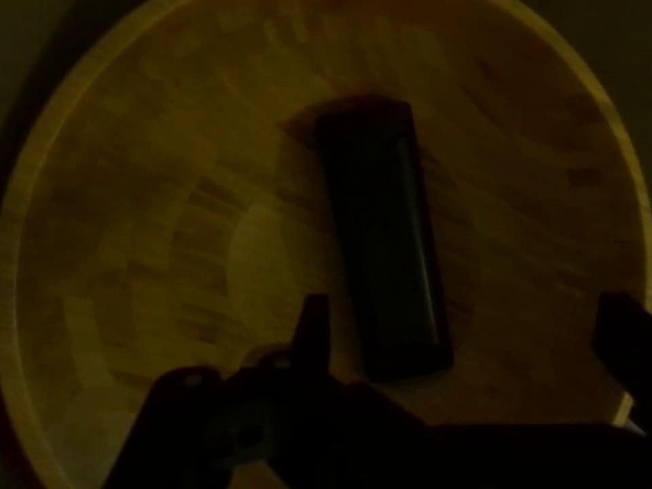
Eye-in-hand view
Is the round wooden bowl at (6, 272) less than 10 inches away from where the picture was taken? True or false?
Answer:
true
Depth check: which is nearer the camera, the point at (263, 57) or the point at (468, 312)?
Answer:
point at (263, 57)
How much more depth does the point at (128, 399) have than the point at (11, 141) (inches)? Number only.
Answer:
2.0
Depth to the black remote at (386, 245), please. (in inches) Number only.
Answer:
11.3
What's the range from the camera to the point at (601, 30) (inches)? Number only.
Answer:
11.8
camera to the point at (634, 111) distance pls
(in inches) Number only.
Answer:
12.5
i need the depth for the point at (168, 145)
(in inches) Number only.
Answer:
9.9
